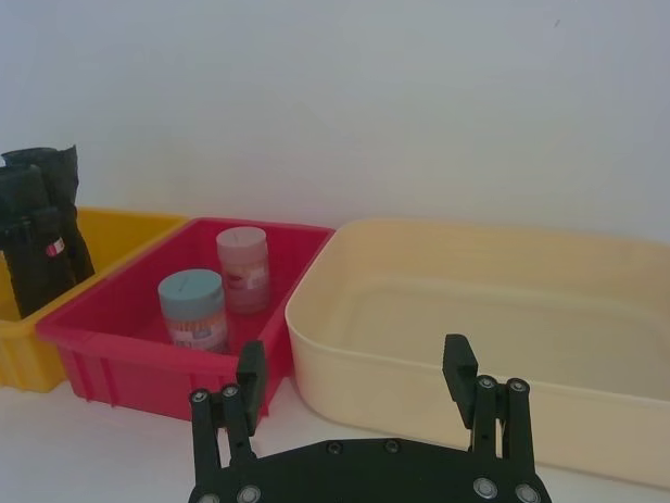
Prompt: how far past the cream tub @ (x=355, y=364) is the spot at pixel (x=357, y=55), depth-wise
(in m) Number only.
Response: 0.157

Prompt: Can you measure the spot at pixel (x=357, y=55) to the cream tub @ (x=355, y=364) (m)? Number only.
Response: 0.309

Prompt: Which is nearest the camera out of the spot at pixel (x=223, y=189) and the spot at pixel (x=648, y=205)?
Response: spot at pixel (x=648, y=205)

